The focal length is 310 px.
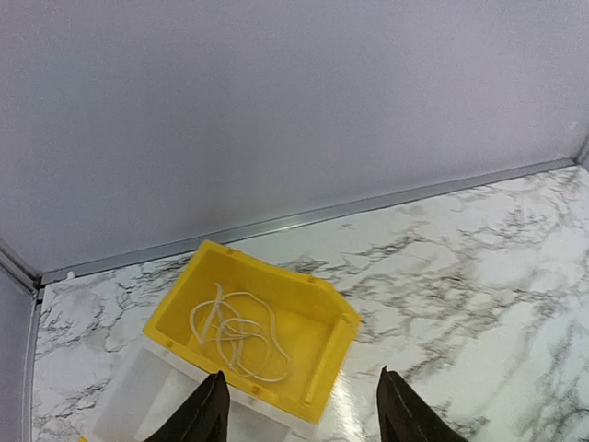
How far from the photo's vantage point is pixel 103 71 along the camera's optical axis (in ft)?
0.744

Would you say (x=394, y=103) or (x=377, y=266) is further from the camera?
(x=377, y=266)

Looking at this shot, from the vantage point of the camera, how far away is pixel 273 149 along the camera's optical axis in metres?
0.357

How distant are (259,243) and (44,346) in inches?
13.92

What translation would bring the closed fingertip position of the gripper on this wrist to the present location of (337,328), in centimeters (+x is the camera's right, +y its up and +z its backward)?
(3.5, -4.5, -19.7)

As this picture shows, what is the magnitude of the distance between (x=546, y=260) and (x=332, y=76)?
40.6cm

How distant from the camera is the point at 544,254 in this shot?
376 mm

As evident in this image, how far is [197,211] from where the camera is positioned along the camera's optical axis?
1.311ft

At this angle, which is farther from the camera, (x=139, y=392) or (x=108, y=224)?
(x=108, y=224)

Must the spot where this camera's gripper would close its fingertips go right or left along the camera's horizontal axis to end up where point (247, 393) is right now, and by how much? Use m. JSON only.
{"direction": "left", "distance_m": 0.043}

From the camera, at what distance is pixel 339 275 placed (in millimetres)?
378

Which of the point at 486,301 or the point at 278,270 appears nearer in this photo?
the point at 278,270

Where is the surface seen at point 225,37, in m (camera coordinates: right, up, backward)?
(-0.068, 0.173, -0.242)

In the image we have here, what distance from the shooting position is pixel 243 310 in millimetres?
347

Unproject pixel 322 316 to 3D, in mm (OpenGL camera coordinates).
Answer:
(24, -95, -323)

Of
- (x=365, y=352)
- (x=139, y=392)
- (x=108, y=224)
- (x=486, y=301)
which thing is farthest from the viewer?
(x=108, y=224)

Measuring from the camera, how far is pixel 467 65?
0.321m

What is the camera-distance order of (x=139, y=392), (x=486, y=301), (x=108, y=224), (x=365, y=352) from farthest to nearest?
1. (x=108, y=224)
2. (x=486, y=301)
3. (x=365, y=352)
4. (x=139, y=392)

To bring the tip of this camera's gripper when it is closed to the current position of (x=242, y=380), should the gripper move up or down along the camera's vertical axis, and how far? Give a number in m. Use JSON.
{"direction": "down", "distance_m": 0.071}

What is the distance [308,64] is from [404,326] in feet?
0.992

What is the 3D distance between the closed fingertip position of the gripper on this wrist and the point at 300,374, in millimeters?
232

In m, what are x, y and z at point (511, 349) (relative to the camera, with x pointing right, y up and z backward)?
(0.256, -0.148, -0.297)

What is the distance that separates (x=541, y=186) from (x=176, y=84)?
0.622m

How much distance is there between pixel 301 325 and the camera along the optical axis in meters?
0.337

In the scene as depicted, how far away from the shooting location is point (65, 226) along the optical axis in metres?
0.350

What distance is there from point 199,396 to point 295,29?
0.295 m

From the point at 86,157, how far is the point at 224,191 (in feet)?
0.582
